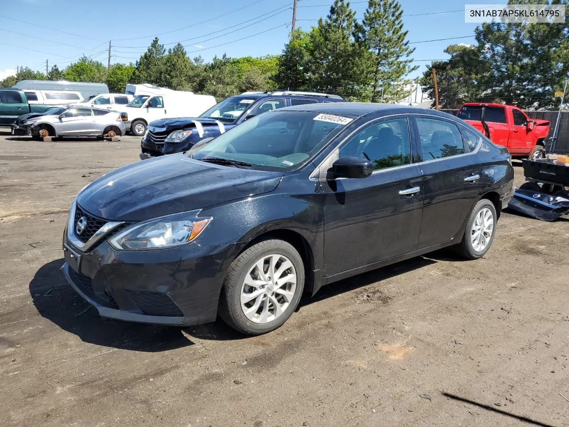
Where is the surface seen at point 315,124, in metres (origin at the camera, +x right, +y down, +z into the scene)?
(0.28, -0.81, 4.33)

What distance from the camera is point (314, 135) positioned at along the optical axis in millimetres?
4176

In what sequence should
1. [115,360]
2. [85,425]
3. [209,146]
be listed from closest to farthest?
1. [85,425]
2. [115,360]
3. [209,146]

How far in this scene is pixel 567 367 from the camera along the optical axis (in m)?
3.34

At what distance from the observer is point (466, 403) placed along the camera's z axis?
2896mm

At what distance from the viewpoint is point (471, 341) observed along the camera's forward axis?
12.0ft

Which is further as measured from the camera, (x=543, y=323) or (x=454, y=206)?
(x=454, y=206)

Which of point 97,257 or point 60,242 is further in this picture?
point 60,242

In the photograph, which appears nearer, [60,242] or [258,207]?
[258,207]

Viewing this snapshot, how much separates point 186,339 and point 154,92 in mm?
30396

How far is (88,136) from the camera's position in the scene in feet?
67.2

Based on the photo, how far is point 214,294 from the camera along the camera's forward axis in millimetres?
3240

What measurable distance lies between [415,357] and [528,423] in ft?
2.74

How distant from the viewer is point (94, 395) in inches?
110

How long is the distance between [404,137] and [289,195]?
159 cm

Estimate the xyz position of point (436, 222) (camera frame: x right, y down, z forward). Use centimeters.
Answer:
(152, 9, 474)

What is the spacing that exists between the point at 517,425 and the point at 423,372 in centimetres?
65

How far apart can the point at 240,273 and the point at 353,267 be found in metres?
1.20

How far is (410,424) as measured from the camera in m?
2.68

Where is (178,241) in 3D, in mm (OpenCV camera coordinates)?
(-690, 185, 3115)

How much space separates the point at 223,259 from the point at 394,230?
1801mm

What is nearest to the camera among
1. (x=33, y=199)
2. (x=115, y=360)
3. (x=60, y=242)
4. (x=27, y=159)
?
(x=115, y=360)

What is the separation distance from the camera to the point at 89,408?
8.79 feet
